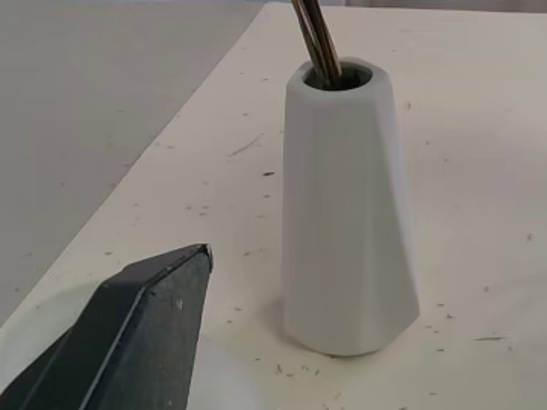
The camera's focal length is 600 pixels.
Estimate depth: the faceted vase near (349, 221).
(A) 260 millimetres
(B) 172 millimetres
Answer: A
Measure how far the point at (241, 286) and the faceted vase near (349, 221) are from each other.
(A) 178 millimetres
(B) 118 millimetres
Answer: B
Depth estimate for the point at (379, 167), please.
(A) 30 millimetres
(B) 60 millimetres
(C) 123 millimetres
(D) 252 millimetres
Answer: D
